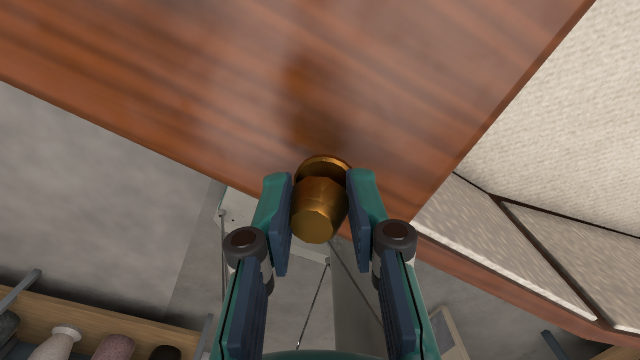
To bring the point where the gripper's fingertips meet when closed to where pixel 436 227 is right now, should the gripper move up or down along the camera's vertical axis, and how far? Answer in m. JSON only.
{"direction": "down", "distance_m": 0.031}

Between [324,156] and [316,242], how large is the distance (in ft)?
0.14

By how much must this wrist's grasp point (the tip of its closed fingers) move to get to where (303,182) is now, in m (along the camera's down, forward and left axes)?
(-0.012, -0.003, 0.008)

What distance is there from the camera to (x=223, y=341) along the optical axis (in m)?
0.07

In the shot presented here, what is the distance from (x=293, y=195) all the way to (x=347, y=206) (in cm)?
2.5

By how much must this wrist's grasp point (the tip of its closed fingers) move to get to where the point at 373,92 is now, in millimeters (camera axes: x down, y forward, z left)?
(-62, 27, -30)

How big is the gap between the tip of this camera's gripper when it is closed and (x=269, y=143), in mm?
63

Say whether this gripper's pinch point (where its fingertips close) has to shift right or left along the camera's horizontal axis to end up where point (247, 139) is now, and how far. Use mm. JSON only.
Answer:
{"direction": "left", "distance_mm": 44}

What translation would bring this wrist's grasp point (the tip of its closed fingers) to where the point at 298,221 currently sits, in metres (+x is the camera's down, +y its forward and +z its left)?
(0.004, -0.012, 0.009)

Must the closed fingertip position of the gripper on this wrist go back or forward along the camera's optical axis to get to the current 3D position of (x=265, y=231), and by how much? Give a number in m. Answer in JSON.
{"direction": "back", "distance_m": 0.024}

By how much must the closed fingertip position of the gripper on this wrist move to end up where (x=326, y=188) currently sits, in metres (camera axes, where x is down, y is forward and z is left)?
(-0.009, -0.008, -0.003)

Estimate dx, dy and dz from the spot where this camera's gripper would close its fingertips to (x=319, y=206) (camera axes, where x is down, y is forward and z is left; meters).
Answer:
(-0.002, -0.016, 0.000)

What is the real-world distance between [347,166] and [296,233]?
4.2cm

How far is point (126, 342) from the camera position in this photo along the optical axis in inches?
56.65

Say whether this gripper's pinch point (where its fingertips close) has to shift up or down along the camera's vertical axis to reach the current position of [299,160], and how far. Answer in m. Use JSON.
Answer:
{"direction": "up", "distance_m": 0.025}

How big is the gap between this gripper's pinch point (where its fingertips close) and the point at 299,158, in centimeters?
5.6

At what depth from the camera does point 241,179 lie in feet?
0.63

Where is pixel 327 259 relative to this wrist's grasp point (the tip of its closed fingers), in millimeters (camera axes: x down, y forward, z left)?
(281, 948, -28)

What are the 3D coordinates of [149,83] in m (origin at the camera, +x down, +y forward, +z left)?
(-0.052, 0.158, 0.092)

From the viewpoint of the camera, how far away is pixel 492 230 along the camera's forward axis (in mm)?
376
